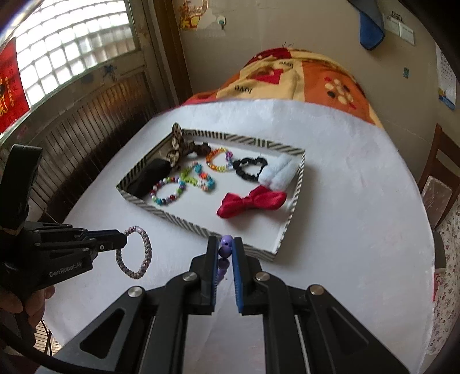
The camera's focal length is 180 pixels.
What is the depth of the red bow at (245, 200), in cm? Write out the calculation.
Actual size ≈ 10.2 cm
Edges: (221, 205), (286, 194)
Size in pixels = √((286 - 221)² + (205 - 194)²) = 66 px
Distance from the camera = focal length × actual size / size in pixels = 180 × 10.2 / 66 = 27.8 cm
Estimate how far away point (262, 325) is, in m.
0.17
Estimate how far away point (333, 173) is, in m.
0.31
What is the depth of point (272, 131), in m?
0.38
